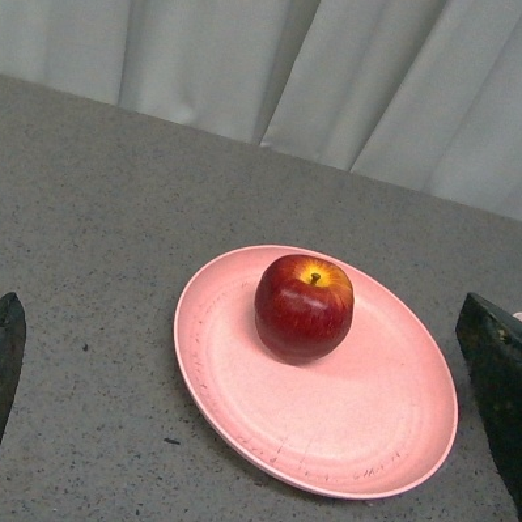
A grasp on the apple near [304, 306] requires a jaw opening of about 7.2 cm.
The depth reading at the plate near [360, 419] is 39.0 cm.
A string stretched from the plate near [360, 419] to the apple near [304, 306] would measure 10.0 cm.
